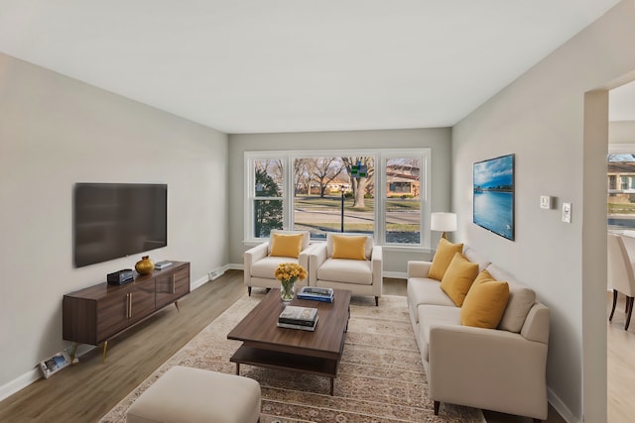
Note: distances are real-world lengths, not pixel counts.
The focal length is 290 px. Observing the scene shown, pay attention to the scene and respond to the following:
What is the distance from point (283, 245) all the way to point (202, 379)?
9.42 ft

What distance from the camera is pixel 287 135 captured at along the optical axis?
532 centimetres

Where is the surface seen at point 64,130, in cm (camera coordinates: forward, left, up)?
(263, 228, 73)

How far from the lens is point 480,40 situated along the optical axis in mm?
1997

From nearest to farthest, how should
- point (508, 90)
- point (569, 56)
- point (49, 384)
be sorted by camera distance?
point (569, 56) → point (49, 384) → point (508, 90)

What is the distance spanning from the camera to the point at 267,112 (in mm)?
3896

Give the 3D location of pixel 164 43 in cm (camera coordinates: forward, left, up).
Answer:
(205, 108, 118)

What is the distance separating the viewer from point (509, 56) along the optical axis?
225 cm

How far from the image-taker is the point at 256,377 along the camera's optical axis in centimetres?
236

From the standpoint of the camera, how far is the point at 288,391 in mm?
2217

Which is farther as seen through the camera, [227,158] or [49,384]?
[227,158]

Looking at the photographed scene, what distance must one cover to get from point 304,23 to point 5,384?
3379mm

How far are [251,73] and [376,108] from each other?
5.68ft

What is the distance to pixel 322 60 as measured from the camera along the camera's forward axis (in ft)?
7.65

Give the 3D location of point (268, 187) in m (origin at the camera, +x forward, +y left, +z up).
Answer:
(5.59, 0.94, 0.46)

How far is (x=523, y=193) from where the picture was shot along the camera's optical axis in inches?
100

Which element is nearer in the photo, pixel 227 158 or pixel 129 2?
pixel 129 2

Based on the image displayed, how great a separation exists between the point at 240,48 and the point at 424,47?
4.36ft

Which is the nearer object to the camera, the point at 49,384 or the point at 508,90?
the point at 49,384

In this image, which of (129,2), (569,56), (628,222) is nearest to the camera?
(129,2)

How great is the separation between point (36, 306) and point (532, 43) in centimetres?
432

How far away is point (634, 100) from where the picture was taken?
326 centimetres

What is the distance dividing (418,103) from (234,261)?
418 cm
